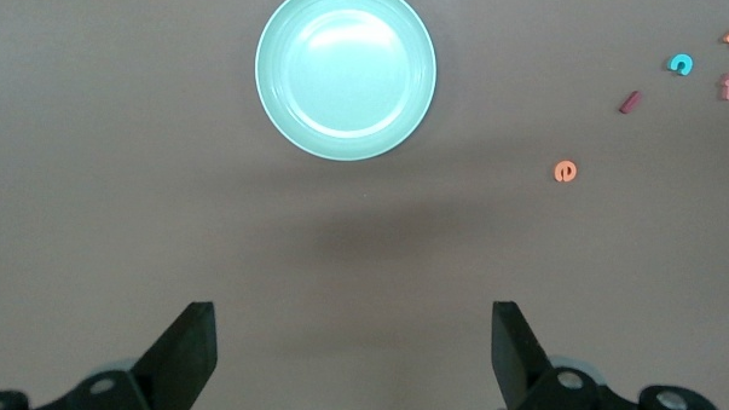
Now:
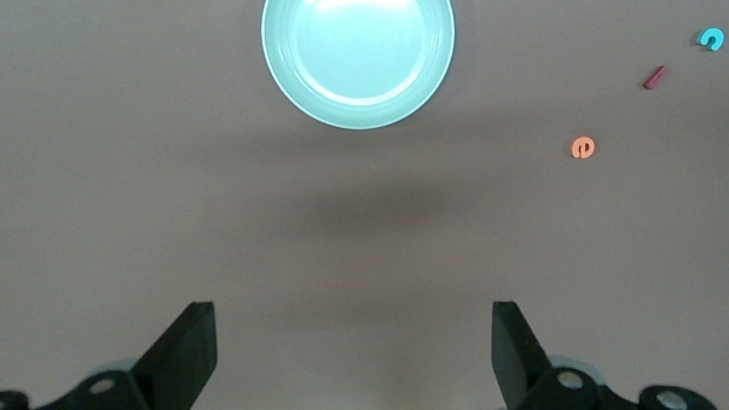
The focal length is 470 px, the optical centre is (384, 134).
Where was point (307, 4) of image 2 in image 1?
[298, 44]
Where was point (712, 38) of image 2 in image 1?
[681, 63]
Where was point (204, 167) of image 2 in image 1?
[204, 201]
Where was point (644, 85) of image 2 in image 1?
[621, 109]
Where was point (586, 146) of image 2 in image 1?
[569, 170]
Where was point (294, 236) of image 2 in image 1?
[291, 265]
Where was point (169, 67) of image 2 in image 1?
[170, 107]
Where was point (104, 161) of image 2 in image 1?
[109, 197]
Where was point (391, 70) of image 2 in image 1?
[378, 104]
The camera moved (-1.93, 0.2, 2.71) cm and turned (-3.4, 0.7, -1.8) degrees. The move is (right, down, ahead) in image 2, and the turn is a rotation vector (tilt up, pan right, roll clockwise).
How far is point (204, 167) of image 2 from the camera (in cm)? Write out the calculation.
Same point in image 1: (204, 201)
Lens distortion: small
With the camera's turn undone = (204, 201) rotated by (3.4, -0.7, 1.8) degrees = (197, 167)
Shift in x = 197 - 204 = -7 px, too small to triangulate
Depth by eye ≈ 53.0 cm
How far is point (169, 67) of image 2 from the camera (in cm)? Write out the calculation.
Same point in image 1: (170, 107)
Lens distortion: small
With the camera's turn undone = (170, 107) rotated by (3.4, -0.7, 1.8) degrees = (163, 72)
Shift in x = 163 - 169 = -6 px, too small to triangulate
Depth by eye ≈ 50.7 cm
